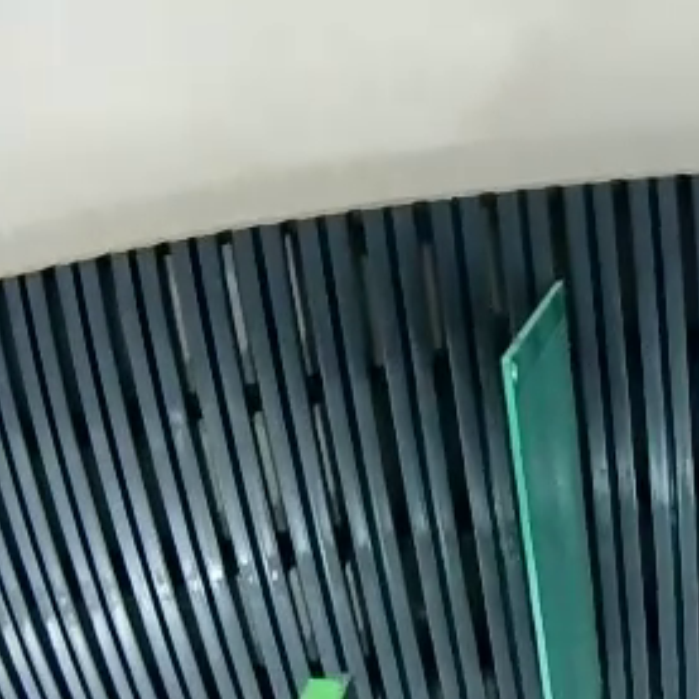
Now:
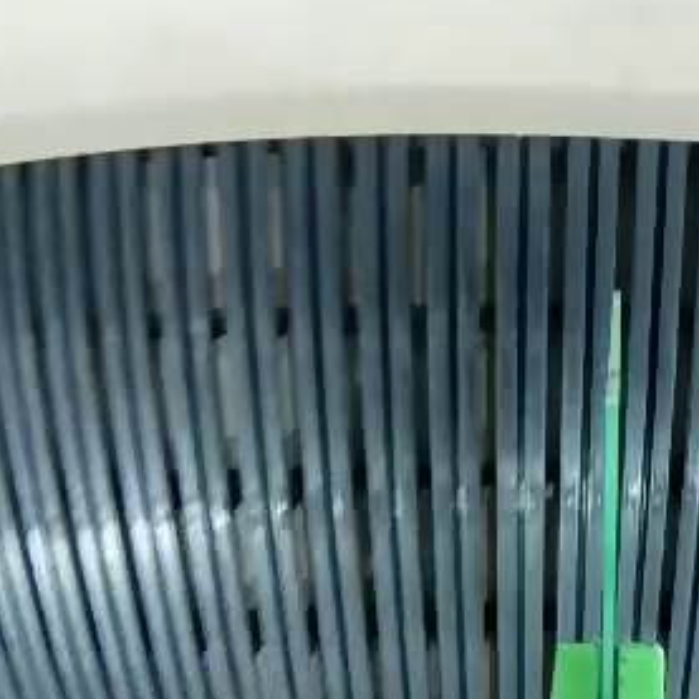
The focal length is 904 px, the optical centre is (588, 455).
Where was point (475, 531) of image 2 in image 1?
[458, 573]
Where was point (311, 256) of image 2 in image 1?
[270, 335]
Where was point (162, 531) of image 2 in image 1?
[167, 607]
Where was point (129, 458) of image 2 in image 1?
[129, 543]
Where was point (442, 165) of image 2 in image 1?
[380, 234]
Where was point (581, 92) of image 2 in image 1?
[507, 143]
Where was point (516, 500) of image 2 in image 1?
[493, 540]
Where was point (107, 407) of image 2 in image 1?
[102, 497]
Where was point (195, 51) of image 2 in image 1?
[139, 153]
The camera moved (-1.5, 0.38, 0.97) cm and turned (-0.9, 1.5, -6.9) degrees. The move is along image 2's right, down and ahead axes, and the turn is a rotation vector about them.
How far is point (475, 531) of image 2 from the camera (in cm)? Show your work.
Match in image 1: (458, 573)
Lens distortion: small
With the camera's turn undone = (458, 573) rotated by (0.9, -1.5, 6.9) degrees = (422, 541)
Parallax in x = 422 - 475 = -53 px
Pixels from centre = 422 - 588 = -166 px
Depth = (focal length · move right - pixels from centre · move ahead) / parallax = (904 · (-1.5) - (-166) · 0.97) / (-53) = (-1356 - (-161.02)) / (-53) = -1194.98 / (-53) = 22.5 cm
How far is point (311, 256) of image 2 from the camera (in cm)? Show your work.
Match in image 1: (270, 335)
Lens distortion: too large to triangulate
Depth by eye ≈ 19.7 cm
